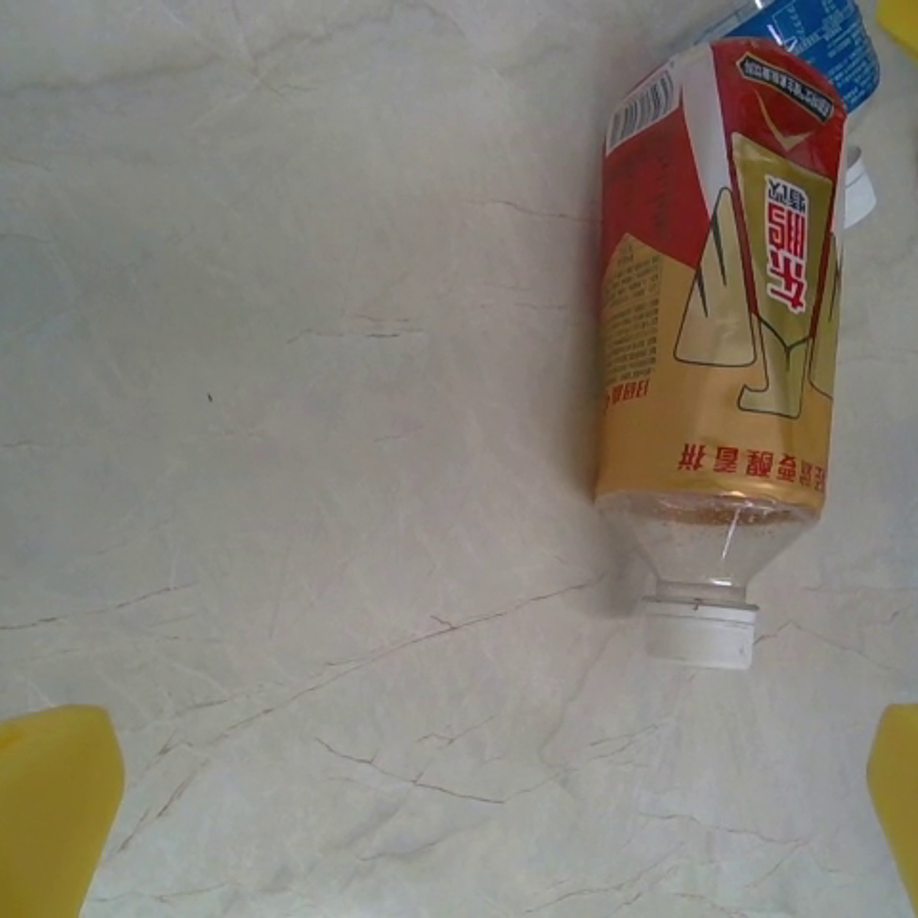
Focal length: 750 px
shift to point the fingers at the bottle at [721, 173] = 64 mm right, 53 mm up
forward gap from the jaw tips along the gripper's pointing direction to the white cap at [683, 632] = 94 mm
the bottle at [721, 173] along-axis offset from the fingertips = 152 mm
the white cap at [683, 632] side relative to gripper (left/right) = right
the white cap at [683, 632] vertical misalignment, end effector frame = 58 mm down
